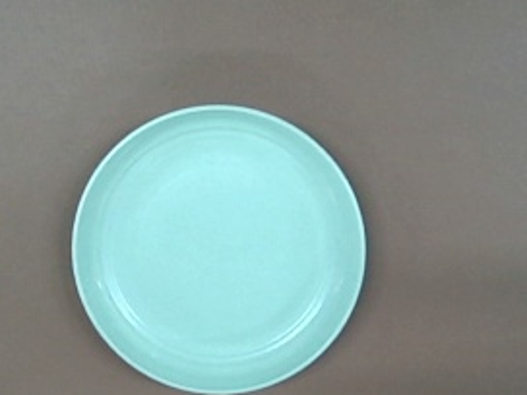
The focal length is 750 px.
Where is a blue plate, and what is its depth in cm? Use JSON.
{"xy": [217, 227], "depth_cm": 52.4}
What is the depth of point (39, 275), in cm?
54.0
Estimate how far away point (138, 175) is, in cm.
51.2
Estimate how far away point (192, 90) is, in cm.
51.0
